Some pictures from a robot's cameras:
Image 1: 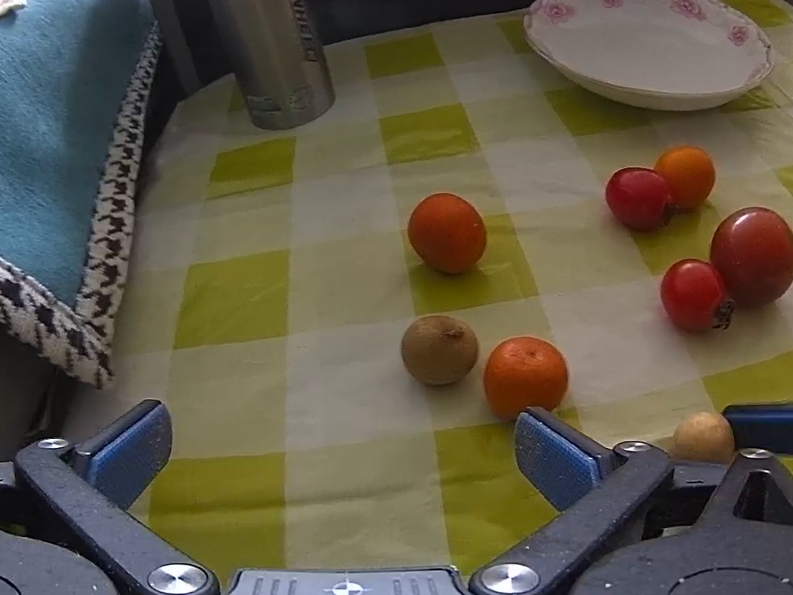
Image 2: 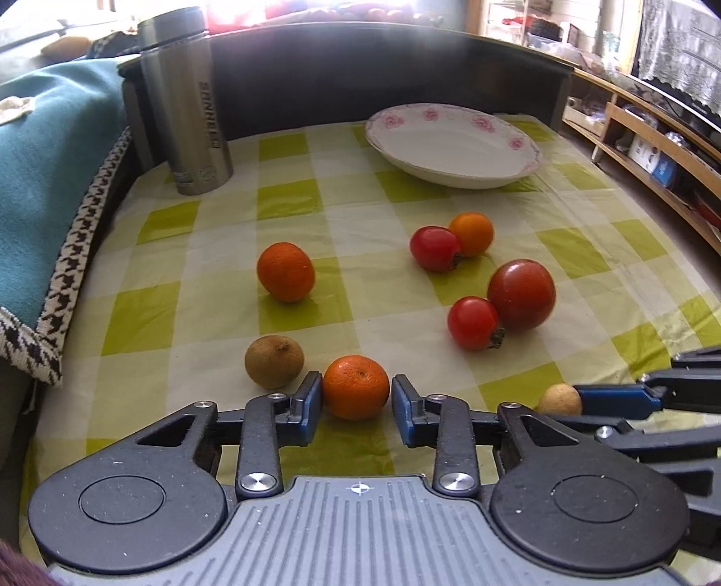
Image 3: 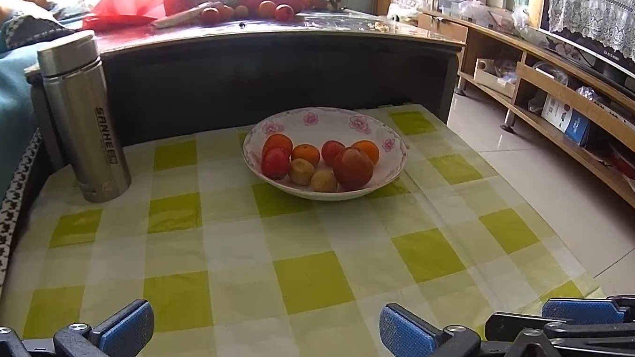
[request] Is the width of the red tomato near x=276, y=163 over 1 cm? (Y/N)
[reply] Y
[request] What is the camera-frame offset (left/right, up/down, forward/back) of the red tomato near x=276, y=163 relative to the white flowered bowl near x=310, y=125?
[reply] left 4.7 cm, then down 6.7 cm, then back 9.1 cm
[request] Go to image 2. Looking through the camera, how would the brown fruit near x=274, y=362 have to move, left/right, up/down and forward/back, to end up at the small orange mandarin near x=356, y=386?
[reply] right 3.9 cm, then down 0.7 cm, then back 1.8 cm
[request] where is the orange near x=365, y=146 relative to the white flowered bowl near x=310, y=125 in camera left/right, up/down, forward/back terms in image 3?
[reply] right 5.1 cm, then down 4.3 cm, then back 7.1 cm
